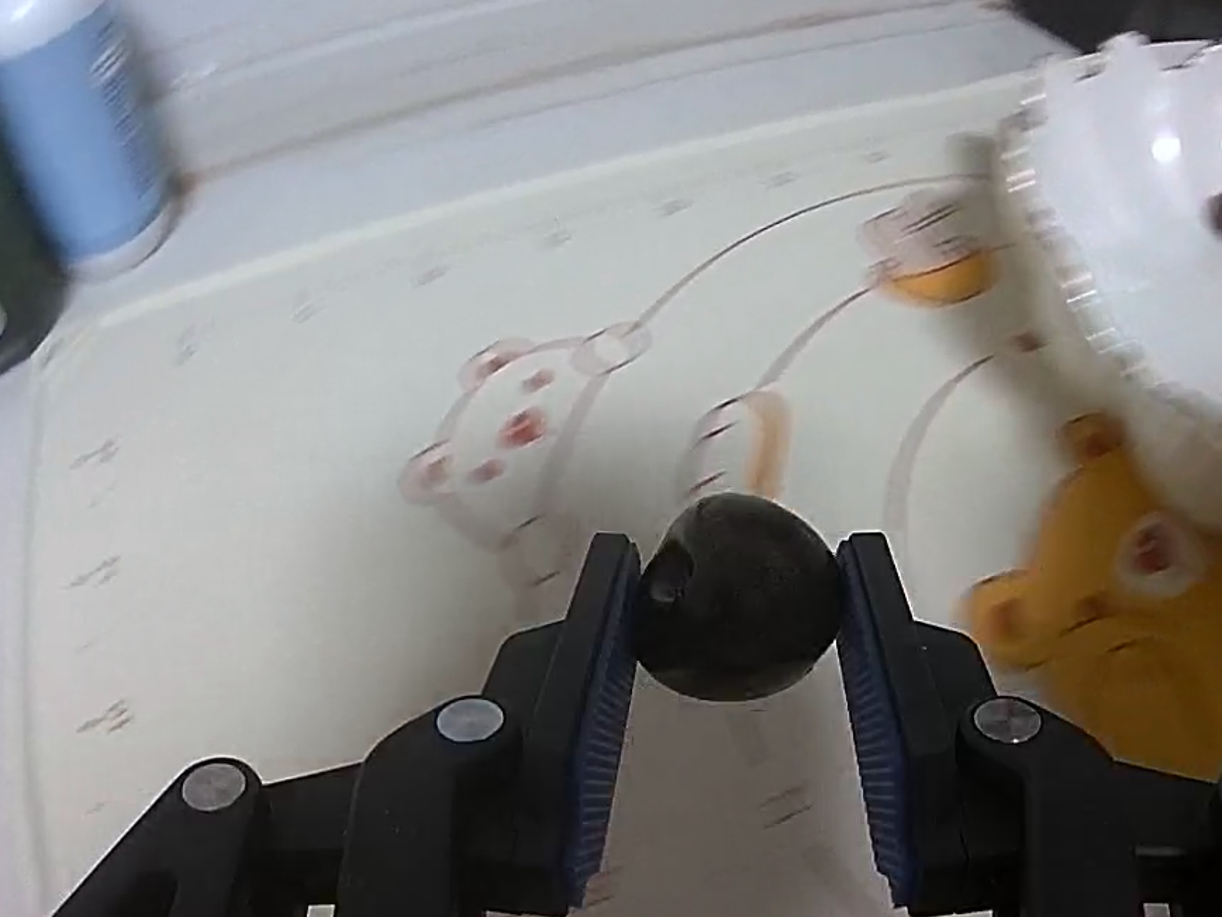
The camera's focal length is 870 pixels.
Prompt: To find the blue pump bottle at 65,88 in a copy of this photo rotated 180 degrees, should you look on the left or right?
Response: Right

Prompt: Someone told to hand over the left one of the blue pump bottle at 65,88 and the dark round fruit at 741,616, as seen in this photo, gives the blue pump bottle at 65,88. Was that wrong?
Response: No

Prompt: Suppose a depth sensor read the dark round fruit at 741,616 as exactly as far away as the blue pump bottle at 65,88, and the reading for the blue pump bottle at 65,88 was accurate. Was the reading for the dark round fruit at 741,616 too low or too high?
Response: Too high

